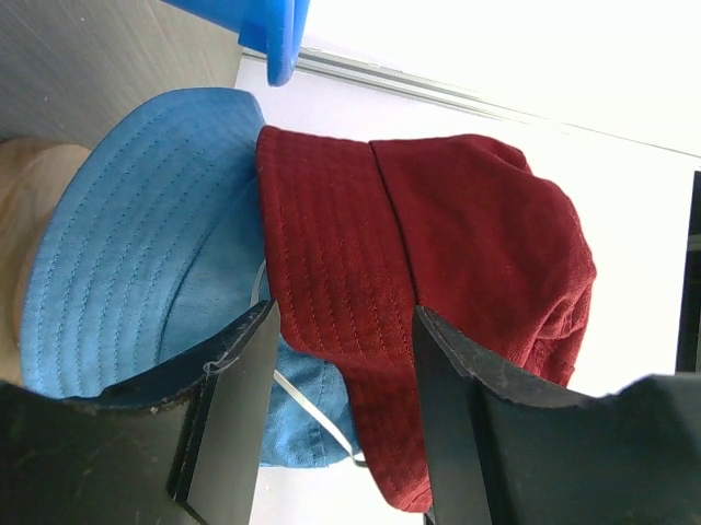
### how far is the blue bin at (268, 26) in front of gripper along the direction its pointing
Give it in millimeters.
about 108 millimeters

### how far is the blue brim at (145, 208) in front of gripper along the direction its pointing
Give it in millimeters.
about 47 millimeters

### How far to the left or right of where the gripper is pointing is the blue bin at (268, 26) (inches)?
1.3 inches to the left

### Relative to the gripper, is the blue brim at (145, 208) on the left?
yes

